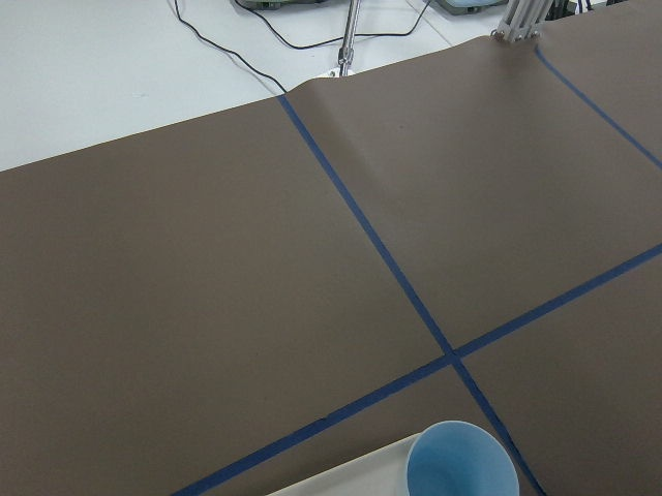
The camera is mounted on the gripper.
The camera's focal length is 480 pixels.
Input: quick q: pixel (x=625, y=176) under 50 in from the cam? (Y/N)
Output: Y.
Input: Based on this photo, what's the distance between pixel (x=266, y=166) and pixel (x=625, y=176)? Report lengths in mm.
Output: As the crow flies, pixel (x=266, y=166) to pixel (x=625, y=176) is 447 mm.
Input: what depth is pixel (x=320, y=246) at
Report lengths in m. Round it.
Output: The distance from the camera to pixel (x=320, y=246) is 0.51 m.
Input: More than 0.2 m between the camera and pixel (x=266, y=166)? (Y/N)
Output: Y.
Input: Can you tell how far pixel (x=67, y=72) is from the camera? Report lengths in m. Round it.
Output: Relative to the camera, pixel (x=67, y=72) sits at a depth of 0.78 m.
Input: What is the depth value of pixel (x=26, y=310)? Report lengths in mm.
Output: The estimated depth of pixel (x=26, y=310) from the camera is 448 mm.
